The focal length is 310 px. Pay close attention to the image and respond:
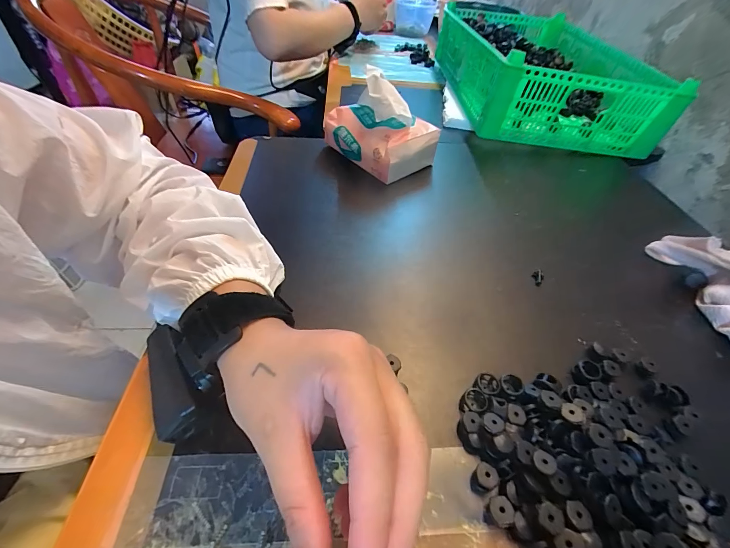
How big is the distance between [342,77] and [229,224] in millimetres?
602

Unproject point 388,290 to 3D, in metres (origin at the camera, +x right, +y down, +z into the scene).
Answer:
(0.022, 0.015, 0.293)

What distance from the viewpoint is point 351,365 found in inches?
5.27

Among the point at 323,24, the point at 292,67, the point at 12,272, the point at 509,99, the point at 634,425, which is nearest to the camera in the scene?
the point at 12,272

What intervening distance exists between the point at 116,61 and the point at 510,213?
0.787 m

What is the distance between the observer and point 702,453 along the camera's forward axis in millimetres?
203

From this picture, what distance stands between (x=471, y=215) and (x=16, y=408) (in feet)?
1.393

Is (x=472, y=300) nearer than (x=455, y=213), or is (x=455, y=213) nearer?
(x=472, y=300)

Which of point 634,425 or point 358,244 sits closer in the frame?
point 634,425

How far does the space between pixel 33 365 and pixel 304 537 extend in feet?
0.754

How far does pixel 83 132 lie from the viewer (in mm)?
233

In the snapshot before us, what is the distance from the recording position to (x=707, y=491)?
18.7 cm

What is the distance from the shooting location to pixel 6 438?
0.185m

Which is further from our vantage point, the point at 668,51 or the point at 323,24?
the point at 323,24

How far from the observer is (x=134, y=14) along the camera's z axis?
1.376 metres

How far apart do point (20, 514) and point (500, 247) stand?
467mm

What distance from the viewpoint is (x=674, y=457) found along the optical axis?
19.9 cm

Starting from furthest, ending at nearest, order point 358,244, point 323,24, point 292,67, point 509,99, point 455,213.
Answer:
1. point 292,67
2. point 323,24
3. point 509,99
4. point 455,213
5. point 358,244

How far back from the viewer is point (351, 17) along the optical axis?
0.716 meters

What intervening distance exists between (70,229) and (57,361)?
97 millimetres

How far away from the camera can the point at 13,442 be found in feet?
0.626

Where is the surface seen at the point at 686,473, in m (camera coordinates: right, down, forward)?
(0.199, 0.124, 0.194)

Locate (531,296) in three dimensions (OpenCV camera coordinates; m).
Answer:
(0.159, 0.021, 0.300)
